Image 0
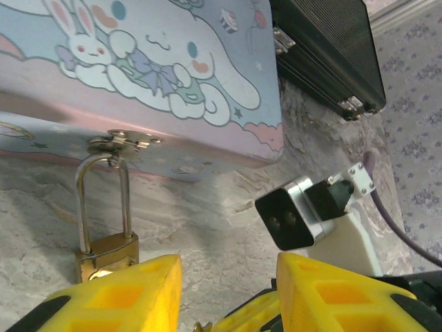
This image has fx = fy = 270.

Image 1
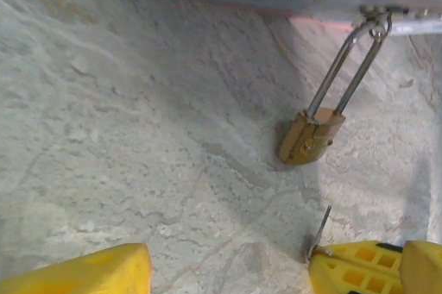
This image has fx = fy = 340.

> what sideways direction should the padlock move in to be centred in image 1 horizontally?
Left.
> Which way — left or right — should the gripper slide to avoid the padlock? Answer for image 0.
Right.
